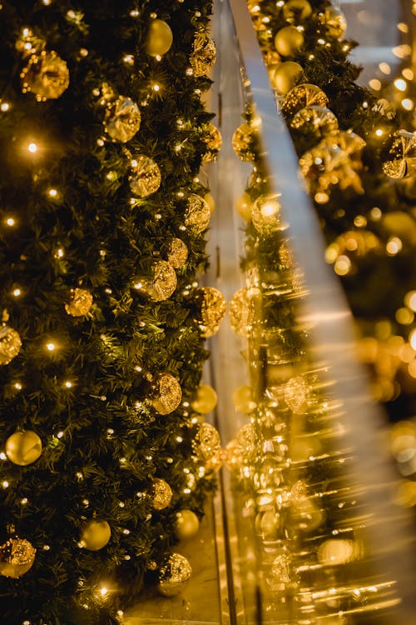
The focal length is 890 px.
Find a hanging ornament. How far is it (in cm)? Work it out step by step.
Location: (45, 76)
Endpoints: (36, 98), (56, 52)
Span in pixels = sqrt((56 - 36)^2 + (98 - 52)^2) = 50 px
True span: about 8.0 cm
Depth = focal length * true span / span in pixels = 890 * 8.0 / 50 = 142.4 cm
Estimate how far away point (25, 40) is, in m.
1.419
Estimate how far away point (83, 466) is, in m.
1.661
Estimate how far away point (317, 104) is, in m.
1.772
